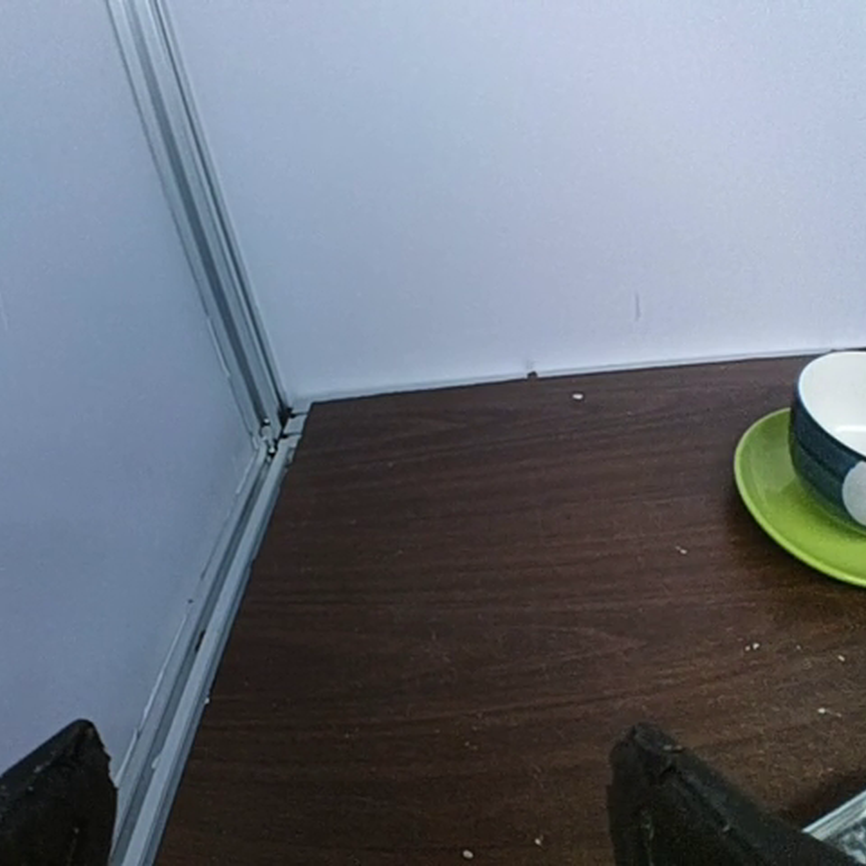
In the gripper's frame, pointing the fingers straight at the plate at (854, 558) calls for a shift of 24.5 centimeters right and 5.6 centimeters down.
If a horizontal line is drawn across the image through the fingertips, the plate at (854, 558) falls above it.
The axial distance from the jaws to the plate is 12.5 centimeters.
